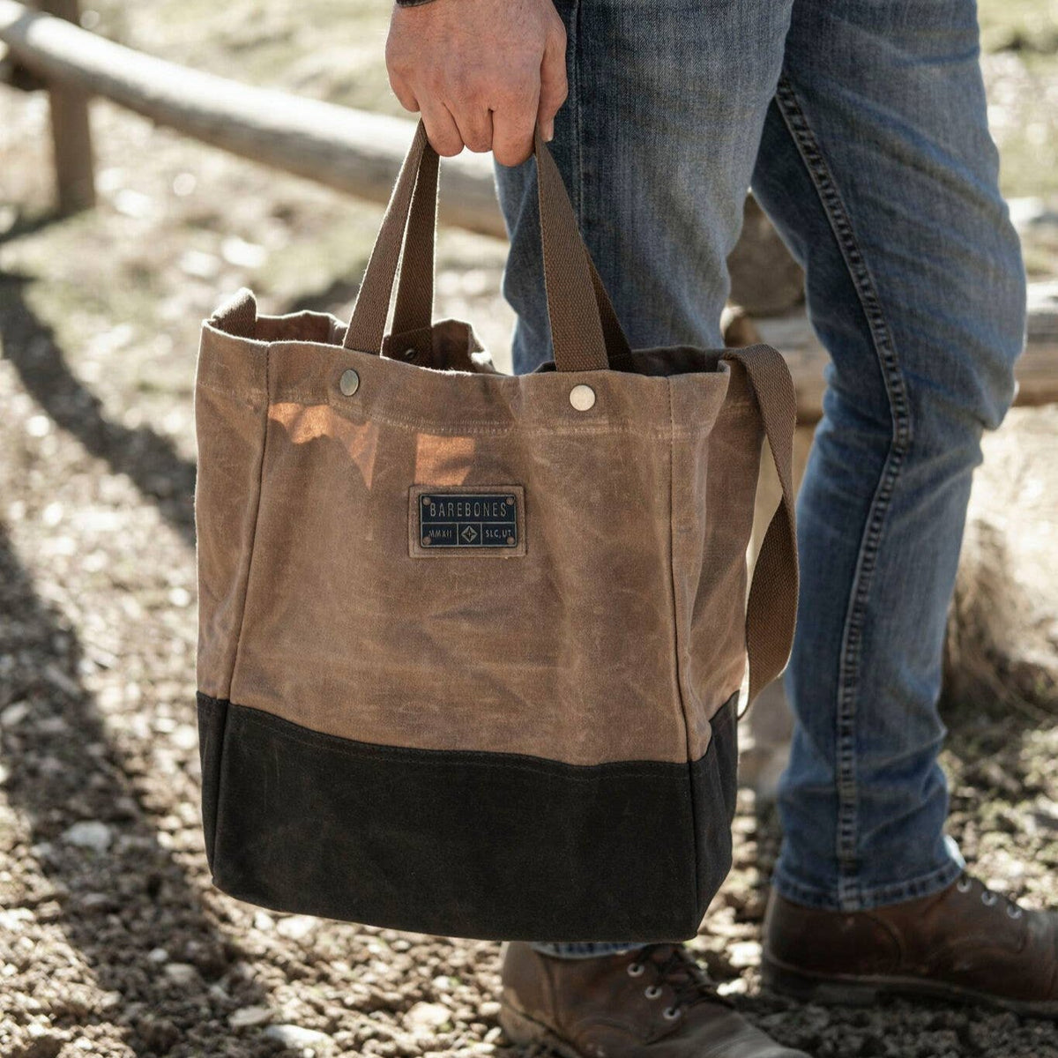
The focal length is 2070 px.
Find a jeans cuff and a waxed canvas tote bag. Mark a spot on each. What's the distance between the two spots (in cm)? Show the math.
Jeans cuff: pixel (871, 890), depth ≈ 160.9 cm
Waxed canvas tote bag: pixel (480, 601), depth ≈ 130.0 cm
Gap in the image plane ≈ 37.8 cm
Depth gap = 160.9 − 130.0 = 30.9 cm
Total distance = √(gap in the image plane² + depth gap²) = √(37.8² + 30.9²) = 48.8 cm
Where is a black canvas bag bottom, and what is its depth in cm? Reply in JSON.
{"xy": [465, 834], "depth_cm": 133.1}
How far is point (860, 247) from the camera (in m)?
1.49
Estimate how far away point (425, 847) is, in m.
1.33
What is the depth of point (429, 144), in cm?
133.0
